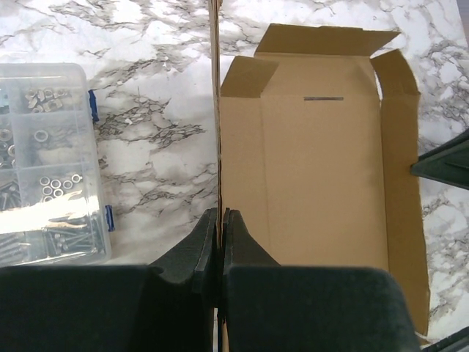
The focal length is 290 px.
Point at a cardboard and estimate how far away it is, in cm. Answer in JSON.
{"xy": [318, 154], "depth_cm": 36.0}
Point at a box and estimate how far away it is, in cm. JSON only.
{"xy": [53, 221], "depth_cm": 29.2}
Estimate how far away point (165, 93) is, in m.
0.355
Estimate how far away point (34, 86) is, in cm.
28.9
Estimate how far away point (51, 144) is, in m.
0.302
